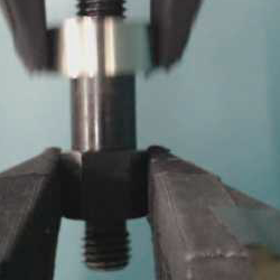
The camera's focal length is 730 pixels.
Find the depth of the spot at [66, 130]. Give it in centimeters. It's about 27.1 centimetres away.
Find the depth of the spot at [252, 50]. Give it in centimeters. It's about 27.8 centimetres away.
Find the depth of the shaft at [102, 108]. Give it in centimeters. It's about 15.7 centimetres away.
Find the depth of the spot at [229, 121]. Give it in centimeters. It's about 26.8 centimetres away.
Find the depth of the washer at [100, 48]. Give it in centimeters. It's about 15.7 centimetres away.
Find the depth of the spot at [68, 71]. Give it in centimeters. It's about 15.9 centimetres away.
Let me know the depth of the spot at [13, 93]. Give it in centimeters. About 27.9 centimetres from the camera.
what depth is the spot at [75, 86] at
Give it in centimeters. About 15.9 centimetres.
